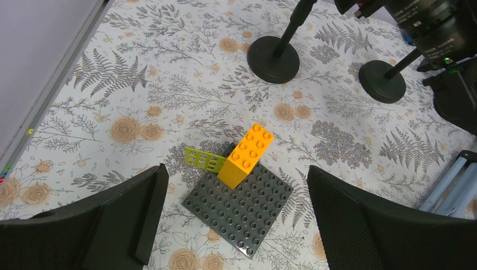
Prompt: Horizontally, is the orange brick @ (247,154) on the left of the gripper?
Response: No.

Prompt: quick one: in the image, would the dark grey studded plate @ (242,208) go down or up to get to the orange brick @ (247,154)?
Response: up

